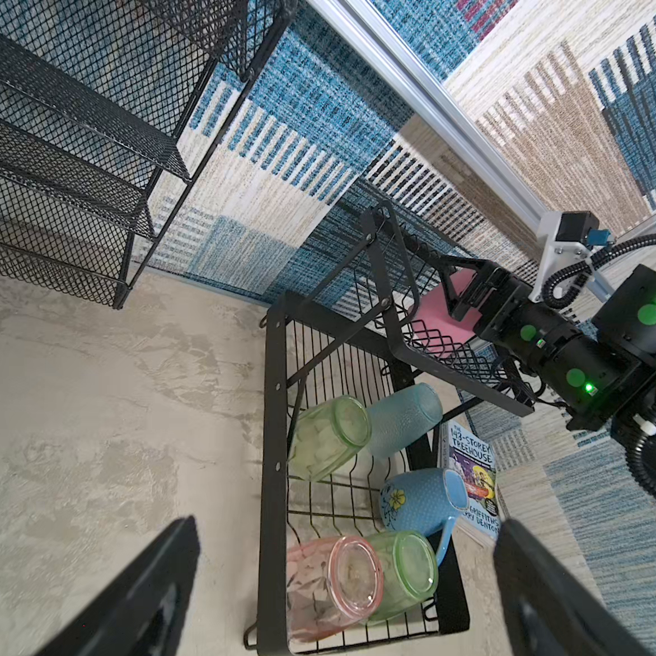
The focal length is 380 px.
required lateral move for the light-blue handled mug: Right
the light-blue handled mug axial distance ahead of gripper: 0.286 m
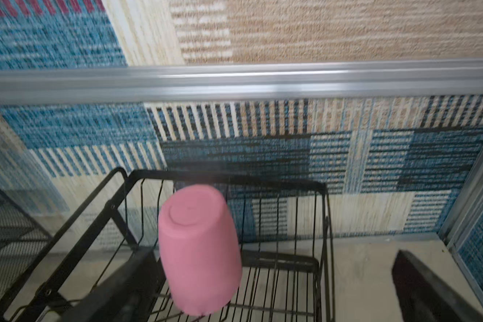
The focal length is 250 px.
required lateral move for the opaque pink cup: Left
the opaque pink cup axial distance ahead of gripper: 0.089 m
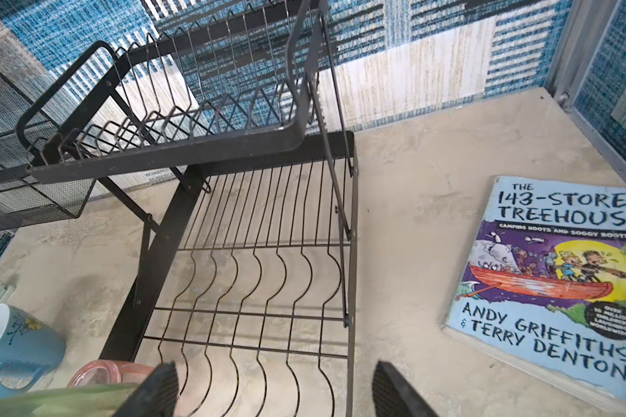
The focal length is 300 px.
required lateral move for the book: Right
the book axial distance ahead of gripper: 0.148 m
